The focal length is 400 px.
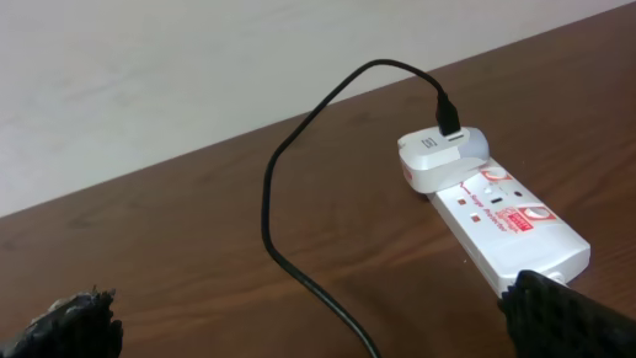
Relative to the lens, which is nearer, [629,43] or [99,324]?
[99,324]

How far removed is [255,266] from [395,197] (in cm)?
14.8

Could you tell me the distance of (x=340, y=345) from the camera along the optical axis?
27.8 cm

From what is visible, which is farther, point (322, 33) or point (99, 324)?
point (322, 33)

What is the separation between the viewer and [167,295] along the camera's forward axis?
36.7 cm

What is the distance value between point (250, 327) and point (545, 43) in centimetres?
55.1

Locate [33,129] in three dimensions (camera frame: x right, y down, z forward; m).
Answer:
(-0.427, -0.074, 0.571)

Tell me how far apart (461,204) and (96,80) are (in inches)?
20.19

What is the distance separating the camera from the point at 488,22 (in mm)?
587

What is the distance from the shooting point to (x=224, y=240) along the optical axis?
1.352 ft

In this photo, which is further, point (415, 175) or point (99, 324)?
point (415, 175)

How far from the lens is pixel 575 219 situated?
0.308m

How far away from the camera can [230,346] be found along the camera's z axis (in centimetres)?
30.1

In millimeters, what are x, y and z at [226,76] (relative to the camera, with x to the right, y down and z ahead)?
(-133, -149, 572)

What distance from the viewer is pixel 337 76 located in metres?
0.595

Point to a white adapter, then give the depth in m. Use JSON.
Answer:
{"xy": [433, 155], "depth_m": 0.329}

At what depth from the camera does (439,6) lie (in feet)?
1.855

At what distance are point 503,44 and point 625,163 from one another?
1.070 feet
